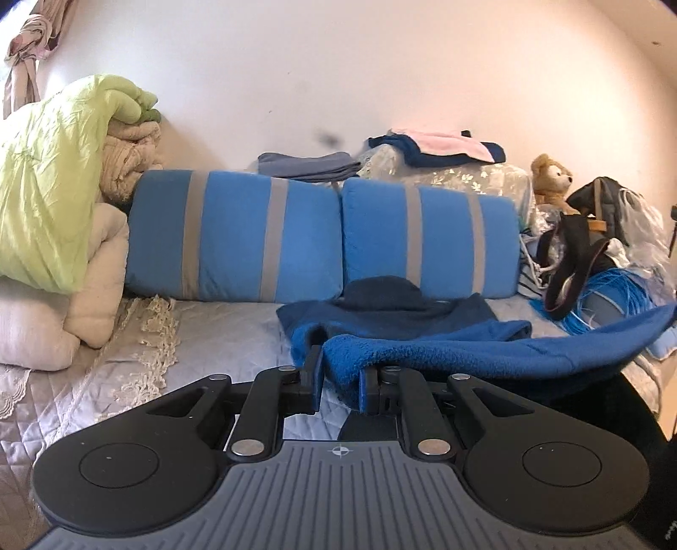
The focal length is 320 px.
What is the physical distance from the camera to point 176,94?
0.846 m

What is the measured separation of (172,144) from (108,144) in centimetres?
40.5

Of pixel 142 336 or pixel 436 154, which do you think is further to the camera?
pixel 436 154

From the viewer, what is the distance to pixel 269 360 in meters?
0.523

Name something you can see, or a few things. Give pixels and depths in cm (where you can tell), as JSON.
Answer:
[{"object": "blue fleece garment", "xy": [444, 347]}, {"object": "quilted grey sofa seat", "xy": [220, 334], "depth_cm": 59.0}]

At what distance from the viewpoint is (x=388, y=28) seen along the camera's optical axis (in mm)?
872

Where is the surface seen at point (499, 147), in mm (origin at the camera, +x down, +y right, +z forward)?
(-476, 562, 917)

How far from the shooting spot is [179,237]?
641 millimetres

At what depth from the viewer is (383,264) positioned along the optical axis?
31.30 inches

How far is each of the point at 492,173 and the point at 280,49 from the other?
2.835 feet

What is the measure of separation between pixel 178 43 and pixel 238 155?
0.531 m

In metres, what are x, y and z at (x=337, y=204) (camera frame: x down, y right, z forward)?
(-0.208, -0.003, 0.803)

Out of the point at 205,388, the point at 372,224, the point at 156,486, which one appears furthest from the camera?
the point at 372,224

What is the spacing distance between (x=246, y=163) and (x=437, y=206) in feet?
2.120

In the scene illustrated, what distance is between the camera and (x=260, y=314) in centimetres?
69.0

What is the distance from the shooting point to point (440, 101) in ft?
3.281

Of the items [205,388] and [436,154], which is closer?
[205,388]

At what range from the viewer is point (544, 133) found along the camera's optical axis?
1.087 m
